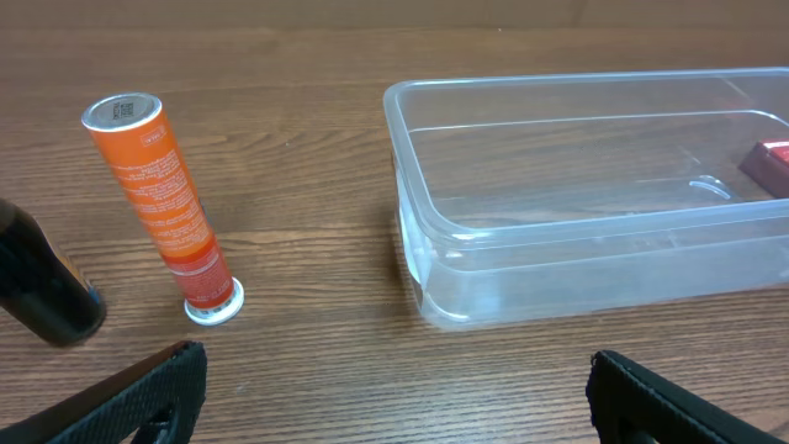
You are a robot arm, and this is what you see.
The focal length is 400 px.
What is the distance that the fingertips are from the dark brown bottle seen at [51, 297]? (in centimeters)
20.5 cm in a straight line.
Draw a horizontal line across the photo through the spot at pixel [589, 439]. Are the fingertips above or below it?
In the photo, the fingertips are above the spot at pixel [589, 439].
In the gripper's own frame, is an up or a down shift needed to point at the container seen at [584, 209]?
For pointing at the container seen at [584, 209], the required vertical shift in the gripper's frame is down.
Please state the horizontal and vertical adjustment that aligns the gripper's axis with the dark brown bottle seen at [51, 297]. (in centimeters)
You'd move 17.5 cm to the left and 5.0 cm down.
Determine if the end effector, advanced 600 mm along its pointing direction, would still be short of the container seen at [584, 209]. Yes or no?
No.
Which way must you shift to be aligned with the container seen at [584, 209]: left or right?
I'd say right.
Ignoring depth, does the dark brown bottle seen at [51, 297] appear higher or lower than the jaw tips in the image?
In the image, the dark brown bottle seen at [51, 297] appears higher than the jaw tips.
